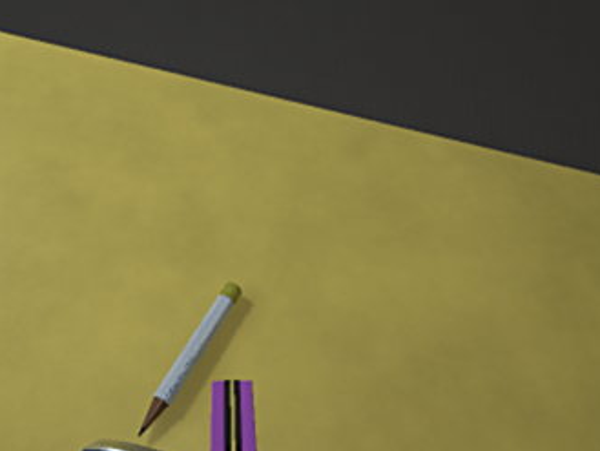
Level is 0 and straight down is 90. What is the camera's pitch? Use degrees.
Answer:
58
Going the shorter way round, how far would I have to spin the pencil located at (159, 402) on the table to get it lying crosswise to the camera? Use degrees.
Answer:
63
